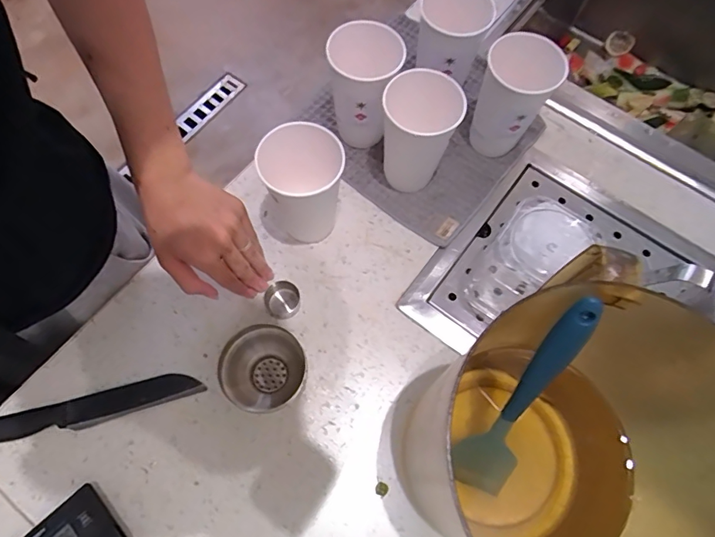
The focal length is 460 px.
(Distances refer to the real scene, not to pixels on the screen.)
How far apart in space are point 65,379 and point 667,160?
0.796m

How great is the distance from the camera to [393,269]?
1.819 ft

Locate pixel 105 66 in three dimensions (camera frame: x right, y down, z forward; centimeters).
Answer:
(-21.9, -17.5, 39.9)

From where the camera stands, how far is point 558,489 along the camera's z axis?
16.95 inches

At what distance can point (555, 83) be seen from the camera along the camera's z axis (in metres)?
0.485

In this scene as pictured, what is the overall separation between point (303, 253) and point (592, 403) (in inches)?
13.59

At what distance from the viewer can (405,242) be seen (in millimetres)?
567

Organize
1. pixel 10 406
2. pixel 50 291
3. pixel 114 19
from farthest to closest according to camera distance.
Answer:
pixel 10 406 → pixel 50 291 → pixel 114 19

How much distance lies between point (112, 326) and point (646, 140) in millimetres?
730

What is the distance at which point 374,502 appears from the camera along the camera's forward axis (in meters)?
0.462

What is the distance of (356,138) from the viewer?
58.9 centimetres

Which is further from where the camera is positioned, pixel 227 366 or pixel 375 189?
pixel 375 189

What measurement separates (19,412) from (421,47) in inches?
24.25

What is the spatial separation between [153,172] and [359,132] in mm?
255

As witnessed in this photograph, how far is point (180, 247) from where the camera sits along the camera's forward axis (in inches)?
17.28

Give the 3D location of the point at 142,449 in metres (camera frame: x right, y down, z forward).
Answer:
(-0.221, 0.186, 0.474)

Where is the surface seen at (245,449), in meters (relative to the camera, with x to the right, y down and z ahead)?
(-0.117, 0.187, 0.477)

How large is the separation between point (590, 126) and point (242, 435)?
60.9cm

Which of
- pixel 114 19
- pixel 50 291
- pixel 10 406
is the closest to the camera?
pixel 114 19

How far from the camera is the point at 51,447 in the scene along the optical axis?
47.0 cm

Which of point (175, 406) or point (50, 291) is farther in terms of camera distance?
point (175, 406)

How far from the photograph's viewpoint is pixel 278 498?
460mm
